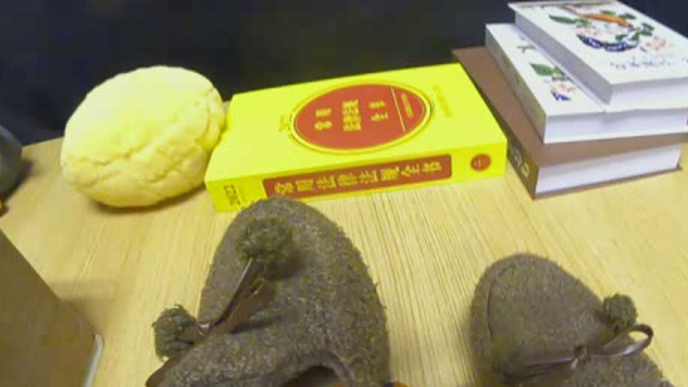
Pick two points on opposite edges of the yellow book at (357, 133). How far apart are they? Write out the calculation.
Physical size ≈ 25.7 cm
Edges: (213, 152), (493, 117)
Apparent size = √((493 − 213)² + (152 − 117)²) = 282 px
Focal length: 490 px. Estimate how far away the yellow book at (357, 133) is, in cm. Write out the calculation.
Depth = focal length × physical size ÷ apparent size = 490 × 25.7 ÷ 282 = 44.7 cm
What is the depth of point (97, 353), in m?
0.28
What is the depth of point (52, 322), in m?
0.24
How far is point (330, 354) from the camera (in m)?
0.14
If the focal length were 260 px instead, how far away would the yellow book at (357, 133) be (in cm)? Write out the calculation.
Depth = focal length × physical size ÷ apparent size = 260 × 25.7 ÷ 282 = 23.7 cm
